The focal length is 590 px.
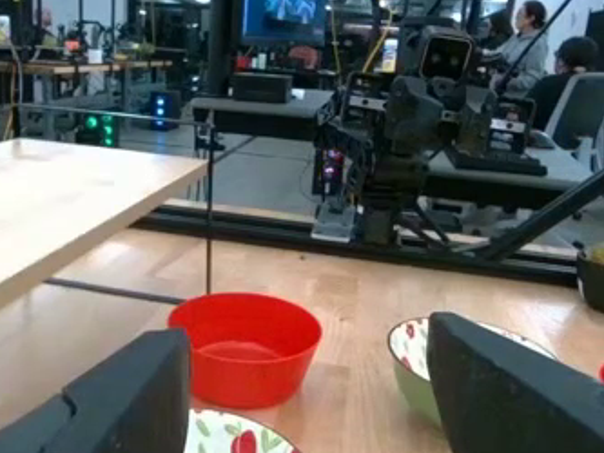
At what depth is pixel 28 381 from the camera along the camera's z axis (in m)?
0.420

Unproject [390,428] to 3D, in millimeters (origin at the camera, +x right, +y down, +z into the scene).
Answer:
(61, 142, 417)

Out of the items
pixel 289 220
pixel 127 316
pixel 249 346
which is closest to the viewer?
pixel 249 346

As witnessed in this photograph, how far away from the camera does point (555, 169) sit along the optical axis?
113.2 centimetres

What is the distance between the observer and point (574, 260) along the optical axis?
30.55 inches

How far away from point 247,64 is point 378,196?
57.1 centimetres

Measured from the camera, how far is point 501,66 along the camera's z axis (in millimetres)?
635

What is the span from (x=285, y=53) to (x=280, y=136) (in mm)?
295

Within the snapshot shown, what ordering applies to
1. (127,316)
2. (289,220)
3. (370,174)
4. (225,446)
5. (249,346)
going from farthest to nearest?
(289,220) → (370,174) → (127,316) → (249,346) → (225,446)

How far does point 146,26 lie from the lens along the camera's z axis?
4852 millimetres

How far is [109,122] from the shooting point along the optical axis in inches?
184.80

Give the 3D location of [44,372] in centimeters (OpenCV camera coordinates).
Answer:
(-19.8, 11.2, 43.3)

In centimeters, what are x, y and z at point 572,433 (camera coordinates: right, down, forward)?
(3.0, 2.3, 6.8)

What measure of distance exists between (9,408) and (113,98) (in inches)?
188.39

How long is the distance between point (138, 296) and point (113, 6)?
475.8 centimetres

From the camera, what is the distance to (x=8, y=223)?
31.3cm

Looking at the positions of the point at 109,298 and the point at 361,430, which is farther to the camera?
the point at 109,298

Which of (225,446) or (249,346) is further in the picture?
(249,346)

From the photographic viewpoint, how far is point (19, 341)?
0.473 meters

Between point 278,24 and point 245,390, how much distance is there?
103.4cm

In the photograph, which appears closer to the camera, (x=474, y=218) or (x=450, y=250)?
(x=450, y=250)

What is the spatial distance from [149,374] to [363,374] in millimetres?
424

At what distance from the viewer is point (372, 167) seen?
72.5 centimetres
